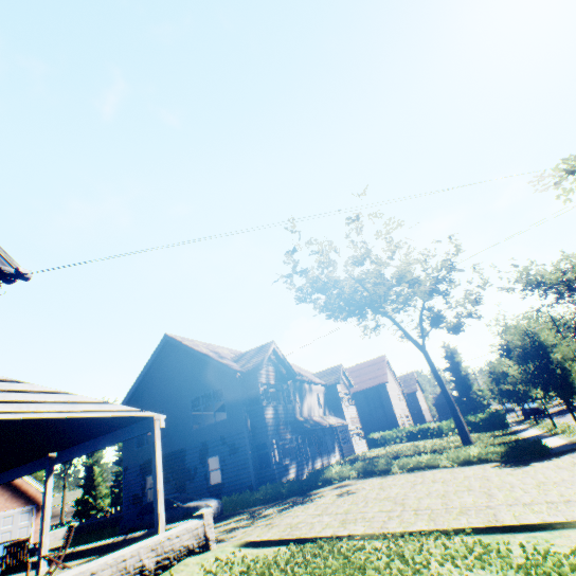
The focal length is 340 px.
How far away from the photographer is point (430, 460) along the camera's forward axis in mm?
17196

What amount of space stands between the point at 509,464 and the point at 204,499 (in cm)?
1429

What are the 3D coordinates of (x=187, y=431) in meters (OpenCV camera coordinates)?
(-6.41, 9.33, 22.54)

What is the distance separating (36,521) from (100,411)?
82.0 feet

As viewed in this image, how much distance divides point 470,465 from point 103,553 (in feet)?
51.3

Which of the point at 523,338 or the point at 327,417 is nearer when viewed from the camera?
the point at 523,338

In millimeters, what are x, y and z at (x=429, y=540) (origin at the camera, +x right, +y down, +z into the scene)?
(3324, 5909, 7872)

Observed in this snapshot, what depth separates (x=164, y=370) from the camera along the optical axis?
82.3ft

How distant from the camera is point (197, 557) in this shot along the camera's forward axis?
9788 mm

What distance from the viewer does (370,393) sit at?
45.2 meters

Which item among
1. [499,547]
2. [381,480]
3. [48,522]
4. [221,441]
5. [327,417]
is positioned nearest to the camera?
[499,547]

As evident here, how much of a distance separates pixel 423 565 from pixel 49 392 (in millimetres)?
9168

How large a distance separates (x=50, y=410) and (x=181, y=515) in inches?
426

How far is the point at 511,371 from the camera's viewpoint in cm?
1908

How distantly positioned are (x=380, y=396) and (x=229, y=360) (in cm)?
2768

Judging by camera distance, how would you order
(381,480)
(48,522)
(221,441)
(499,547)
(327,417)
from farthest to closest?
(327,417), (221,441), (381,480), (48,522), (499,547)

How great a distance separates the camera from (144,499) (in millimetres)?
22516

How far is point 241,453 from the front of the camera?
2028cm

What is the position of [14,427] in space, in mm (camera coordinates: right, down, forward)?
(-6490, 3326, 8504)

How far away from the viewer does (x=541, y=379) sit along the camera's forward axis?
60.9 feet

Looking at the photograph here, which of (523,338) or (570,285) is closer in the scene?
(523,338)

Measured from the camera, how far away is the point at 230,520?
15657mm

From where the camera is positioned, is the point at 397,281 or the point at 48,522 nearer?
the point at 48,522
